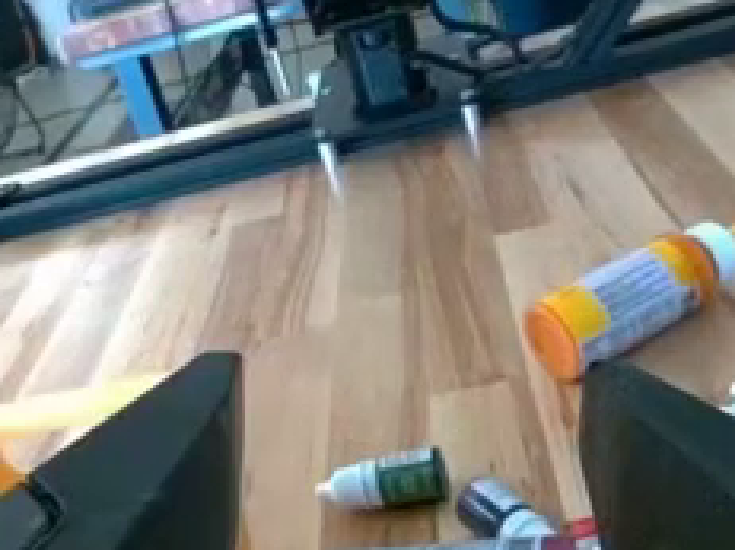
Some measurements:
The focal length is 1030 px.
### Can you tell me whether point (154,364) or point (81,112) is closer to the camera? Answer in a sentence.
Comparing how far point (154,364) and point (81,112) are from the camera, the nearer is point (154,364).

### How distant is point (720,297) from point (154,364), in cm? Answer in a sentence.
As the crow flies, point (154,364) to point (720,297) is 28.3 cm.

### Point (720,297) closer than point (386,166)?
yes

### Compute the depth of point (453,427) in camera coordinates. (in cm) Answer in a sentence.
Along the camera's viewing axis, point (453,427) is 42.2 cm out.

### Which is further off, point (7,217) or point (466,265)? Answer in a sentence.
Of point (7,217) and point (466,265), the one with the larger depth is point (7,217).

